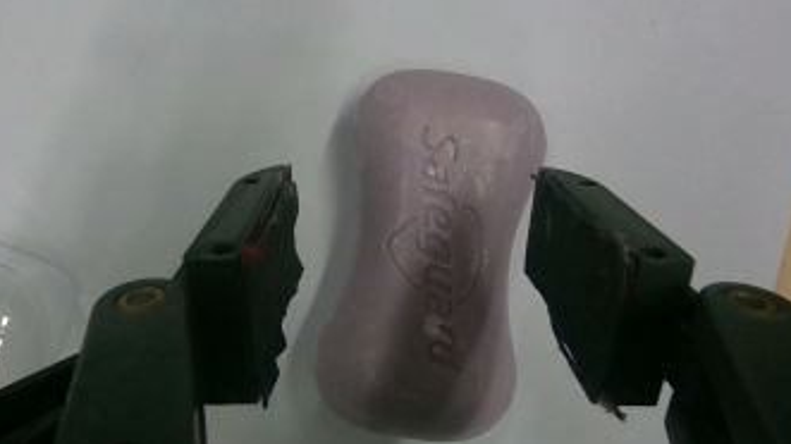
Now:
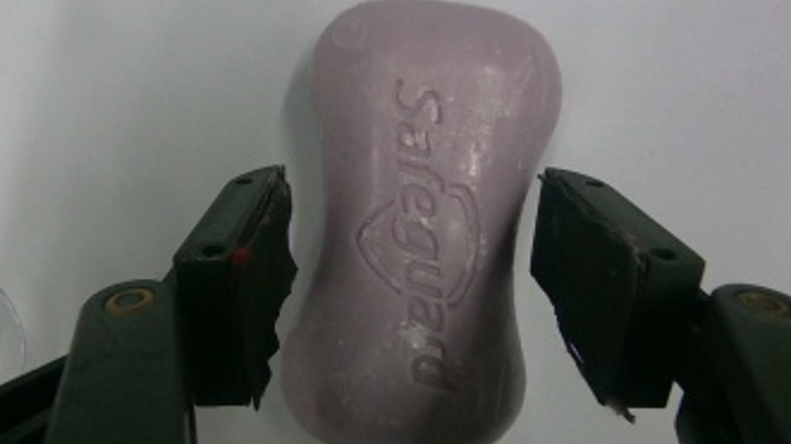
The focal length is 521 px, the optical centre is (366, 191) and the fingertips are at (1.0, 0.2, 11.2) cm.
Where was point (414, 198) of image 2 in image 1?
[433, 215]
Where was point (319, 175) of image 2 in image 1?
[358, 199]
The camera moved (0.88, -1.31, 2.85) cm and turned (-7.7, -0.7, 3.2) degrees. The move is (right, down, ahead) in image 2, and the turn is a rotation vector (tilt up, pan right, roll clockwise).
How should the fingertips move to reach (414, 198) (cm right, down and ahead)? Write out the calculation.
Same point in image 1: (433, 215)
Lens distortion: small
With the camera's turn undone = (433, 215) rotated by (7.7, 0.7, -3.2) degrees = (439, 141)
Disparity in y = 141 − 198 = -57 px
Pixels from centre = 141 − 191 = -50 px
Depth = (focal length × move down − pixels from centre × move ahead) ÷ disparity = (521 × (-1.31) − (-50) × 2.85) ÷ (-57) = (-682.51 − (-142.5)) ÷ (-57) = -540.01 ÷ (-57) = 9.5 cm
Right of the camera = (x − centre x) × depth ÷ focal length = (414 − 366) × 9.5 ÷ 521 = 0.9 cm
Down from the camera = (y − centre y) × depth ÷ focal length = (198 − 191) × 9.5 ÷ 521 = 0.1 cm
Offset = (right, down, depth) − fingertips = (0.9, 0.1, 9.5) − (1.0, 0.2, 11.2) = (-0.1, -0.1, -1.7) cm
If I closed now, would that point be between the fingertips? yes
